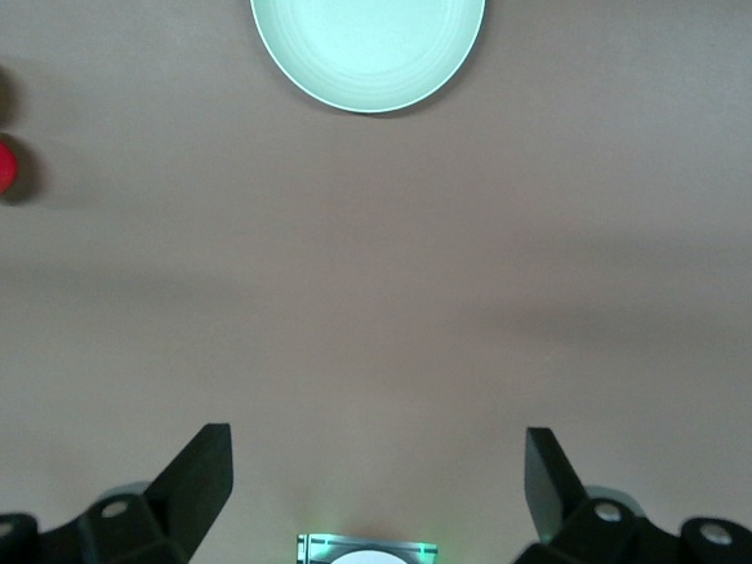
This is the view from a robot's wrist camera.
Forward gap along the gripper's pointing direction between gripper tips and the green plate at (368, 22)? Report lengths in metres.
I'd say 0.367 m.
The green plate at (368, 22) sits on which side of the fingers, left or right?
Left, judging by the image.
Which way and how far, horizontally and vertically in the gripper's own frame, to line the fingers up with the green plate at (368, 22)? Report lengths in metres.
Move 0.034 m left and 0.254 m up.
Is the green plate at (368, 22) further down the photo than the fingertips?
No.
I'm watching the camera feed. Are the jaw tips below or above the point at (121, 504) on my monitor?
In the photo, the jaw tips are above the point at (121, 504).
